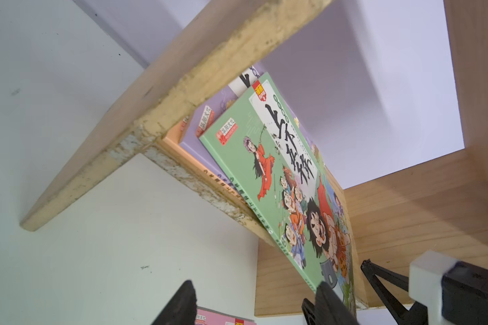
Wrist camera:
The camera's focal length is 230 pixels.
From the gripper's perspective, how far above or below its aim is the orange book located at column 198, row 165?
Up 2.0 cm
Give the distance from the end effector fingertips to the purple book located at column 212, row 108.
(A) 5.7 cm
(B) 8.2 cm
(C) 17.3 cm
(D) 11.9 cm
D
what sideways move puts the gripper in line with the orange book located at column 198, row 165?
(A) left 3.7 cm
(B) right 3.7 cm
A
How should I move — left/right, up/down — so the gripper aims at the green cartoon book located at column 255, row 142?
Left 0.0 cm, up 1.2 cm
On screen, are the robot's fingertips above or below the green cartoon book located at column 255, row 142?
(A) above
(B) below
B
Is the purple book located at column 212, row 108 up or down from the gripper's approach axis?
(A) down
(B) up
B
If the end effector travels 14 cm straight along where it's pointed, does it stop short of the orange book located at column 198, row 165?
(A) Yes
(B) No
B
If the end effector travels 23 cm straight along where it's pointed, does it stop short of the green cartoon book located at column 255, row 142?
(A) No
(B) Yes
A
